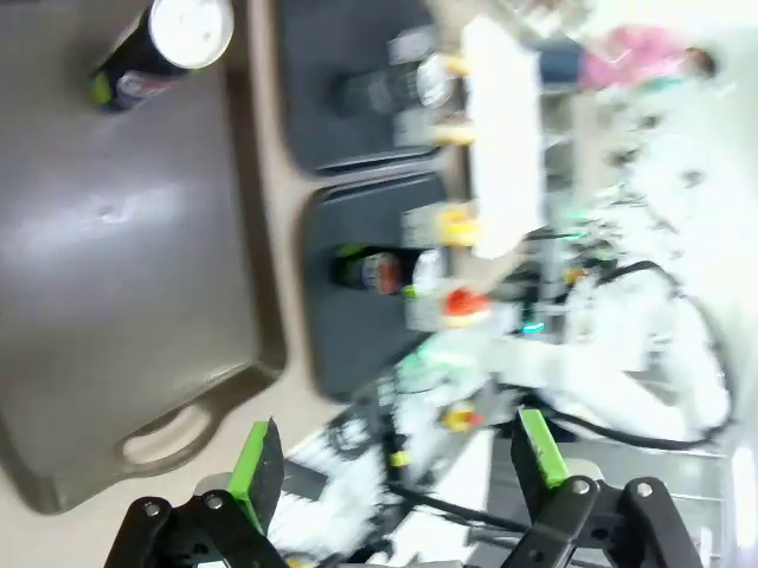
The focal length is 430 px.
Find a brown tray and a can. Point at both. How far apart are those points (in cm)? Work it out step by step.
Brown tray: at (140, 314), depth: about 29.5 cm
Can: at (387, 271), depth: about 43.8 cm
Gap in the image plane: about 19.7 cm
Depth gap = 43.8 - 29.5 = 14.3 cm
Total distance = sqrt(gap in the image plane^2 + depth gap^2) = sqrt(19.7^2 + 14.3^2) = 24.3 cm
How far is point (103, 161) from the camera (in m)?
0.249
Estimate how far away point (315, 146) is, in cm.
42.6
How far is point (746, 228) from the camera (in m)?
2.844
